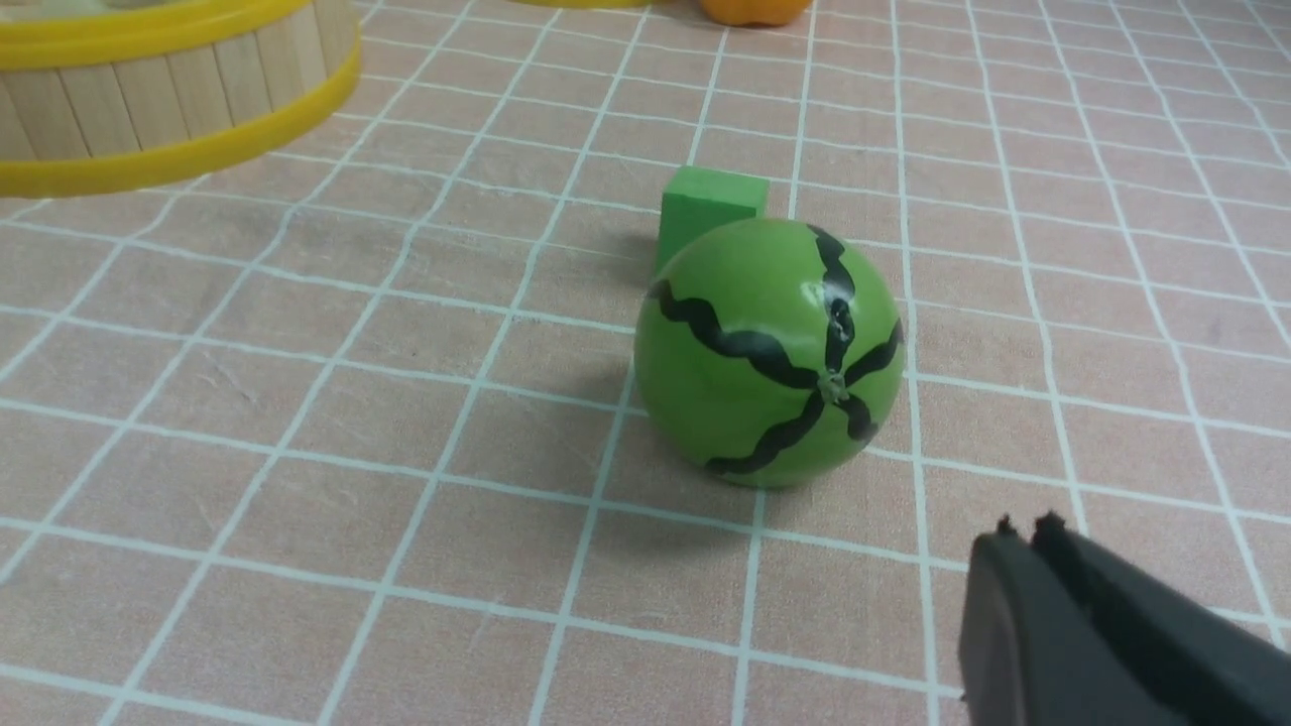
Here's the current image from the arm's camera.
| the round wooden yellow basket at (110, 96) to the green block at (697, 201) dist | 230 mm |
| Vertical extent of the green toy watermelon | 78 mm |
